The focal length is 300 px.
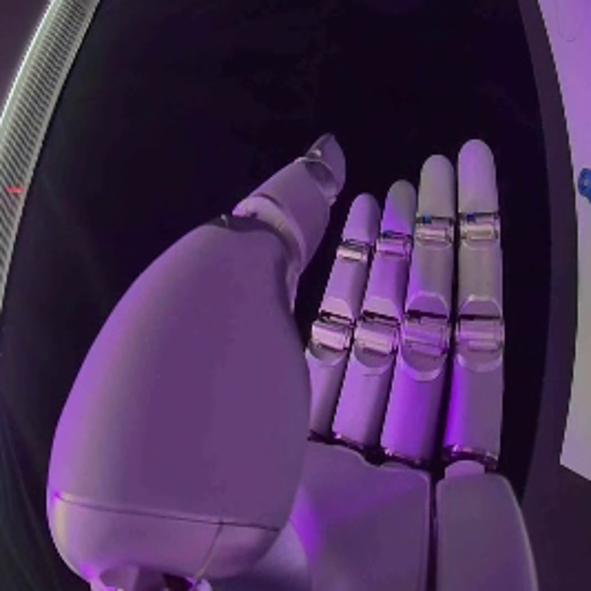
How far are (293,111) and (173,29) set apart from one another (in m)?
0.47

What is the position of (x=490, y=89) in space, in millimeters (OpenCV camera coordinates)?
(330, -264, 398)

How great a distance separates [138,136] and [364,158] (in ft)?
1.75

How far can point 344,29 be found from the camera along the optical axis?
495mm

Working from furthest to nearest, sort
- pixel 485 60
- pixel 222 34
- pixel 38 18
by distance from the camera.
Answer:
pixel 38 18, pixel 222 34, pixel 485 60

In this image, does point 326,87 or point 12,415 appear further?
point 12,415

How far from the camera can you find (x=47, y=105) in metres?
0.84

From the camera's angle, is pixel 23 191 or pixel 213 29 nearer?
pixel 213 29

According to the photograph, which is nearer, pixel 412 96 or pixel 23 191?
pixel 412 96

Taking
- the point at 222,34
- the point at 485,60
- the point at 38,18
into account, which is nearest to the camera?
the point at 485,60

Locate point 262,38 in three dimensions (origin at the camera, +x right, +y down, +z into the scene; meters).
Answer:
(-0.065, -0.438, 0.551)

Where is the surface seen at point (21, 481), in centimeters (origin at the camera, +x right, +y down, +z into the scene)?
(-80.0, 47.0, 61.1)

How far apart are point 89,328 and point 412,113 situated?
2.450 ft

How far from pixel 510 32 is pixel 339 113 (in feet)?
1.25

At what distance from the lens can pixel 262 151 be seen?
1.680ft

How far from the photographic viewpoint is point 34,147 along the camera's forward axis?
2.693 ft

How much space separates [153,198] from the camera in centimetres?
58.1

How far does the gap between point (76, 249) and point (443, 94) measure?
2.823 ft

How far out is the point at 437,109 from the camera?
0.42m

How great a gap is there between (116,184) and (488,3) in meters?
0.88

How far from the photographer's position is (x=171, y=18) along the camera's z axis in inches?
26.13

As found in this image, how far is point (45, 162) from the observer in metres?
0.79

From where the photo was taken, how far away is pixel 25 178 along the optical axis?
81.1 centimetres
